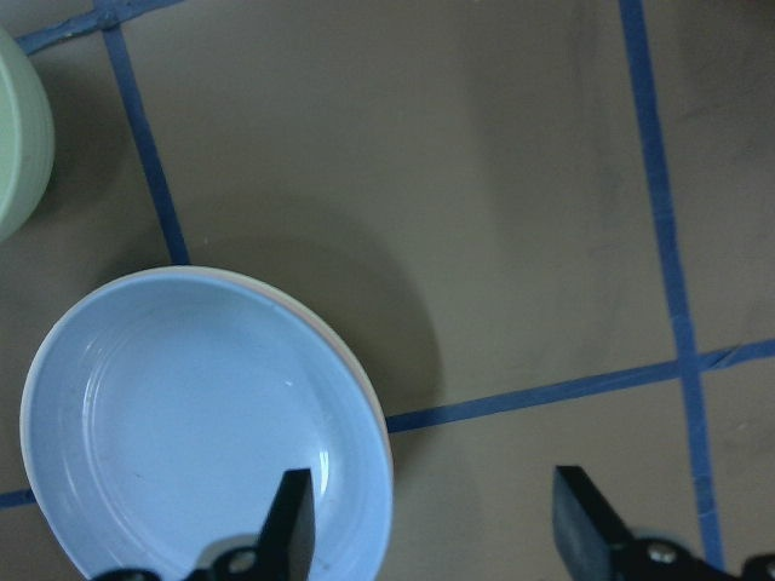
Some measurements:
Query: Is the blue plate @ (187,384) on the gripper's right or left side?
Result: Left.
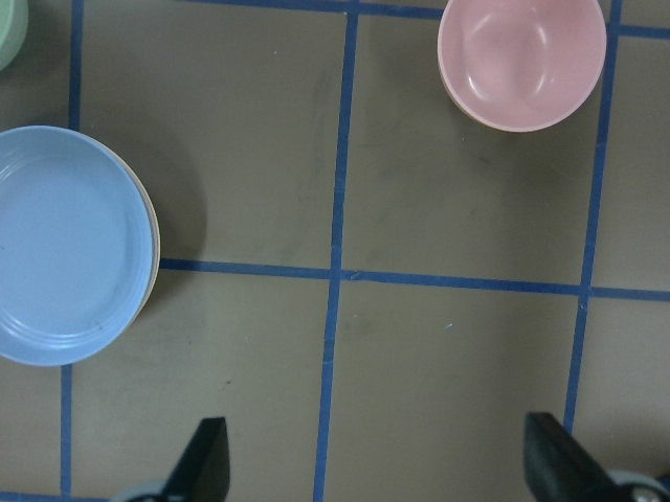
Query: Is the blue plate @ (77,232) on the gripper's right or left side?
Result: Left.
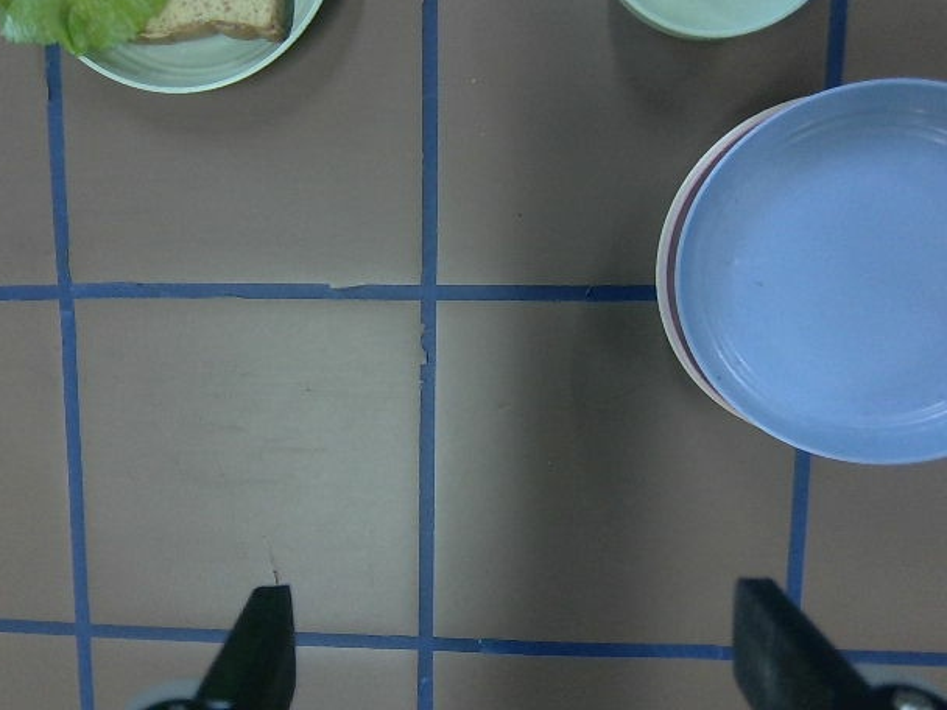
Query: Is the blue plate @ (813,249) on the gripper's right or left side?
Result: Right.
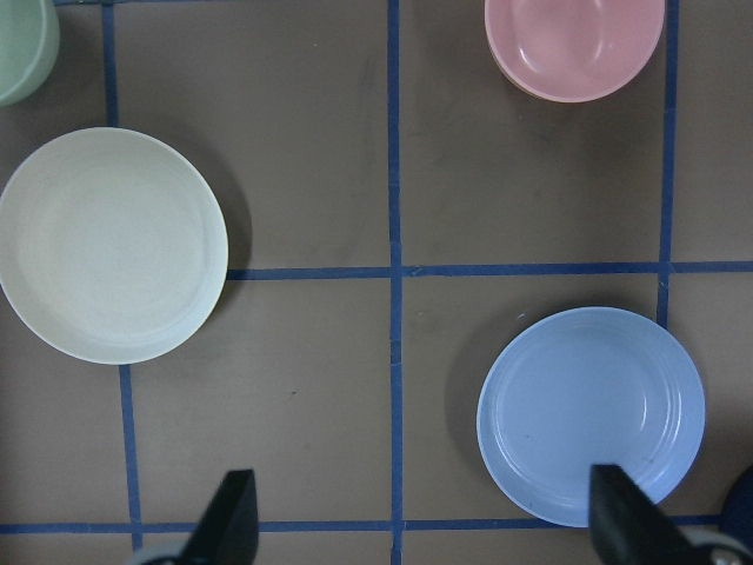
Query: Is the blue plate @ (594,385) on the gripper's right or left side?
Result: Right.
